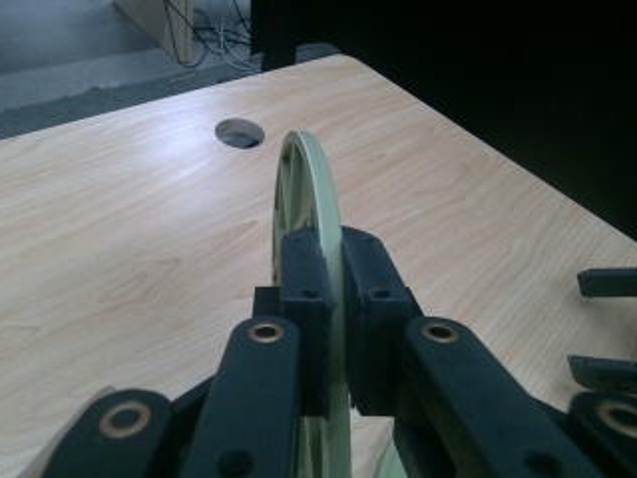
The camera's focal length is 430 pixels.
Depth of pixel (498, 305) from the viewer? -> Around 13.9 inches
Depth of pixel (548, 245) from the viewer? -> Around 16.4 inches
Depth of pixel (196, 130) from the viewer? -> Around 16.0 inches
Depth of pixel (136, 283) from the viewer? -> Around 11.2 inches
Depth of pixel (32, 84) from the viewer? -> Around 50.3 inches
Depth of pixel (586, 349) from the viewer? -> Around 13.5 inches
